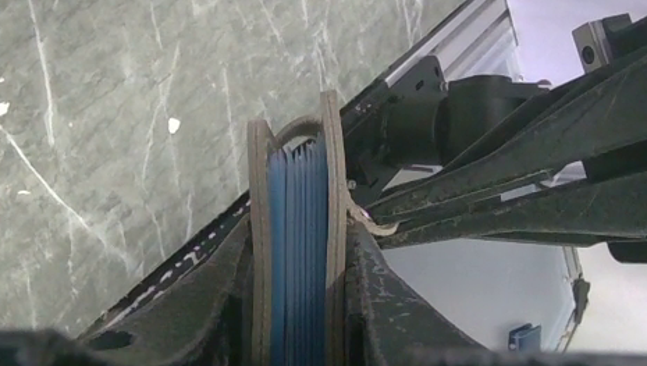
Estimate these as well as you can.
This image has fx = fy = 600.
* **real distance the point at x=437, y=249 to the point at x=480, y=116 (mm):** 222
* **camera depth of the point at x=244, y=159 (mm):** 445
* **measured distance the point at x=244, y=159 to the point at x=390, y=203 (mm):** 287
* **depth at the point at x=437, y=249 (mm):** 645
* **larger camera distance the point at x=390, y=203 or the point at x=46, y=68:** point at x=46, y=68
